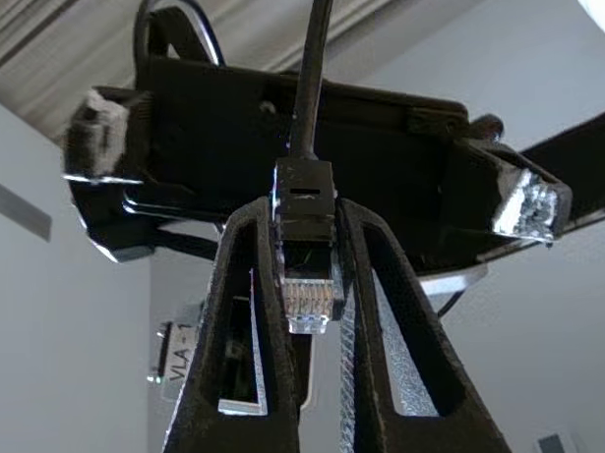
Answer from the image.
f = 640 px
Input: Estimate, in the real 3D scene, the distance from pixel <121, 277> to pixel <48, 31>. (in m) Number only.
Output: 0.96
Input: Estimate, in the real 3D scene, the distance from pixel <47, 0> to pixel <392, 50>. (in m) Number only.
Output: 1.24
Input: Estimate, in the real 3D scene, the distance from pixel <255, 37> to pixel <480, 57>. (in m) Number only.
Output: 0.78
Input: please estimate depth for pixel <425, 9>
(in m) Number only.
Output: 2.30
